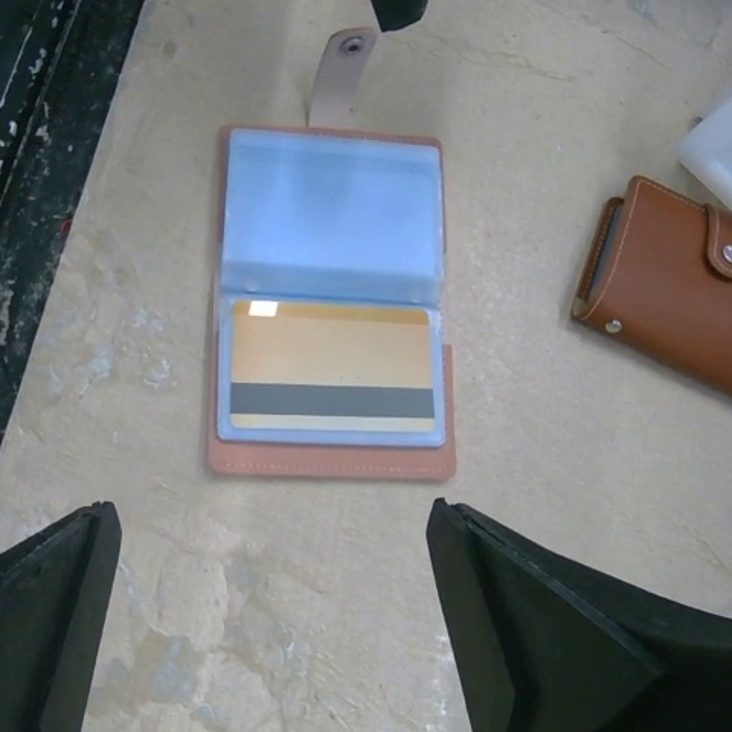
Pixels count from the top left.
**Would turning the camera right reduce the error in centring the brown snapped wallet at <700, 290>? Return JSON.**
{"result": "yes"}

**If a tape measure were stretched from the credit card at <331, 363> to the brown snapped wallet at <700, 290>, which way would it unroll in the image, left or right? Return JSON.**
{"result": "right"}

